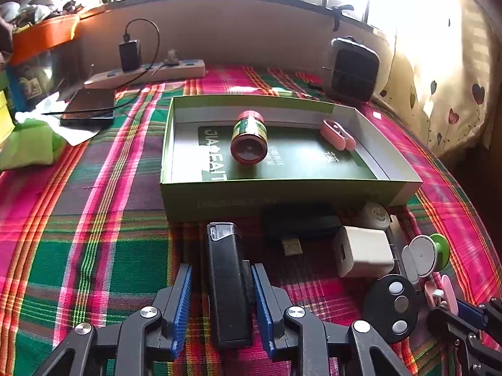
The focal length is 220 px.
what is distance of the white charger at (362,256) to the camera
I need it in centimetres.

11.5

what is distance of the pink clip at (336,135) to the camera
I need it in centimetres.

21.5

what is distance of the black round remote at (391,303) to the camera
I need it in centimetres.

9.6

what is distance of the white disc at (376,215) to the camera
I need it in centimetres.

13.9

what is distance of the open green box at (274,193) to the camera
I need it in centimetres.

13.8

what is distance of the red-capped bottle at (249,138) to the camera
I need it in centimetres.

17.1

